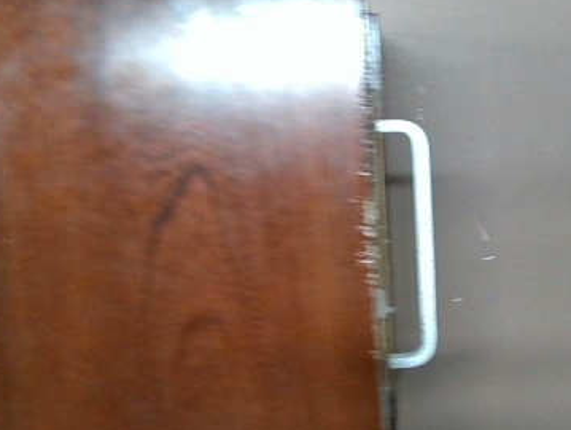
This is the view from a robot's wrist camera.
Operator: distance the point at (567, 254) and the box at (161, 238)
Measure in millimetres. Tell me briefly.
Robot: Around 363 mm, point to point.
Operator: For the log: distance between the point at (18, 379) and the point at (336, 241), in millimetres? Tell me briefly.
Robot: Estimated: 217 mm.
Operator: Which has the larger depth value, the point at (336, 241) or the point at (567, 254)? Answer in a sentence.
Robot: The point at (567, 254) is the farther one.
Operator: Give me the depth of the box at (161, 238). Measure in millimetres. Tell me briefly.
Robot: About 374 mm from the camera.
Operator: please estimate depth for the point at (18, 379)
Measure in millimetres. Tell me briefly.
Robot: 397 mm, roughly.
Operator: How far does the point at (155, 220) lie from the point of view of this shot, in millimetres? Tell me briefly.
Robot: Somewhere near 374 mm.
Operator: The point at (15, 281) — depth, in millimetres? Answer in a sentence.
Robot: The depth is 393 mm.
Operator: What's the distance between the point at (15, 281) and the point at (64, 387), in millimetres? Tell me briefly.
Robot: 71 mm or so.
